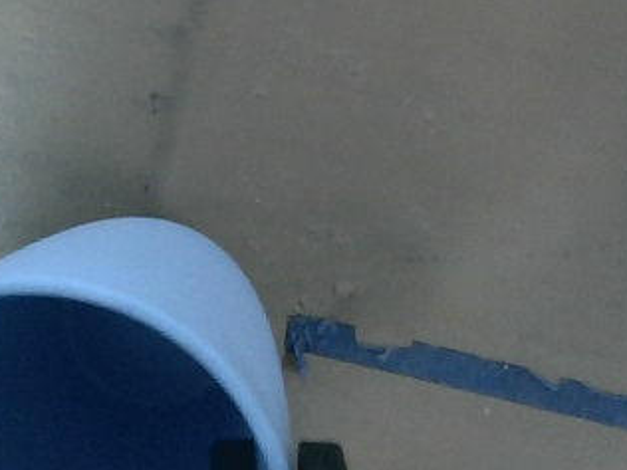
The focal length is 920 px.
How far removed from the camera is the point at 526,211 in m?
0.256

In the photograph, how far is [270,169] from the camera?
0.248 meters

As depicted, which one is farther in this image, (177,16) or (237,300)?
(177,16)

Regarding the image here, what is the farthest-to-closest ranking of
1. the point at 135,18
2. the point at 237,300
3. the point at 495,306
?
the point at 495,306, the point at 135,18, the point at 237,300

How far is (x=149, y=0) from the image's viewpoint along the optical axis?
23.8 centimetres

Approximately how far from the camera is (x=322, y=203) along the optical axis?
0.821 ft

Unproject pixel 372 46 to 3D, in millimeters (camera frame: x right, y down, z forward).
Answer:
(16, -51, 245)

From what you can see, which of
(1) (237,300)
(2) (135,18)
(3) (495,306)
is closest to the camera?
(1) (237,300)

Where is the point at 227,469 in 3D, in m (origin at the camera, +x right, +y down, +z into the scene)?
(-0.014, 0.037, 0.147)

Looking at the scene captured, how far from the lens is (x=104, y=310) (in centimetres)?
24.0

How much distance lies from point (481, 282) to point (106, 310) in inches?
3.99

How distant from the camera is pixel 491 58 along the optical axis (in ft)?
0.817

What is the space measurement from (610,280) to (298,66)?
103mm

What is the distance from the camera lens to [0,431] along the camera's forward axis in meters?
0.192

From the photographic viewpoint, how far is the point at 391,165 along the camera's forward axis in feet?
0.822

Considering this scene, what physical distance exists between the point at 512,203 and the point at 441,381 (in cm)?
5.2

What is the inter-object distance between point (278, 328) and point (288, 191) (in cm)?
3.7

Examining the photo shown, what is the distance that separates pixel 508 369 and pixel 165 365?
0.093 meters

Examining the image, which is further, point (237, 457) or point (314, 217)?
point (314, 217)

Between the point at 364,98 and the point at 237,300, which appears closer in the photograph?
the point at 237,300

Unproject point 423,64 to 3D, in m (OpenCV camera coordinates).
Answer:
(0.029, -0.046, 0.247)

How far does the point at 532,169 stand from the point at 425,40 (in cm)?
4.5

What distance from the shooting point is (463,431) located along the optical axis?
0.862 ft
